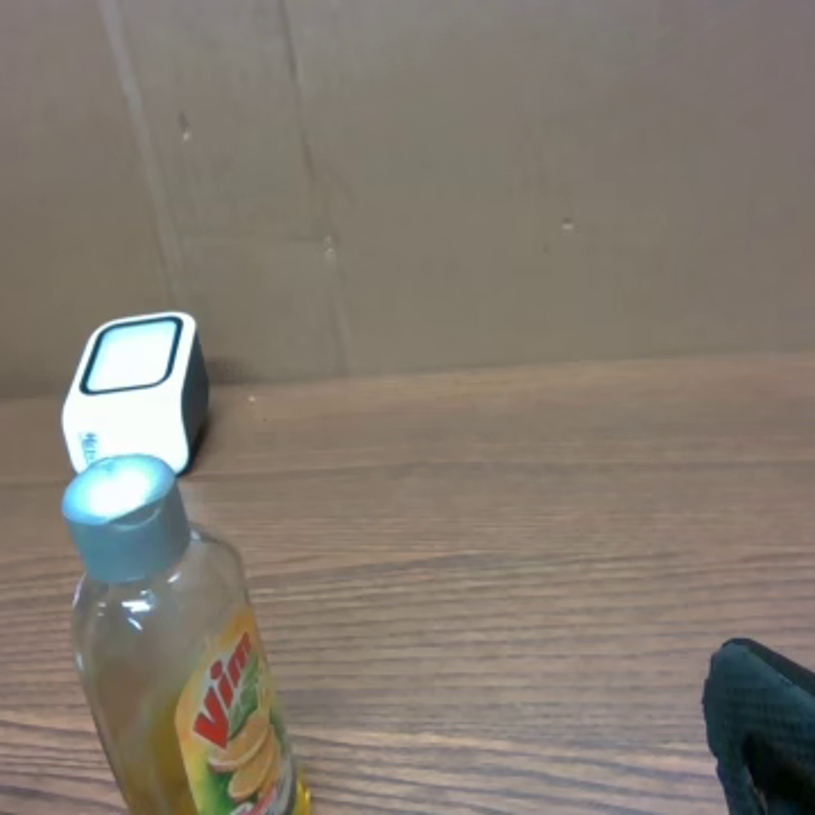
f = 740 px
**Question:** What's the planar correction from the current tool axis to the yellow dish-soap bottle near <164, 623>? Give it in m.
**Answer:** It's 0.056 meters left and 0.074 meters down in the gripper's frame.

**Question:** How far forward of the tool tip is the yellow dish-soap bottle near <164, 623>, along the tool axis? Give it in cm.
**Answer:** About 9.4 centimeters, forward only.

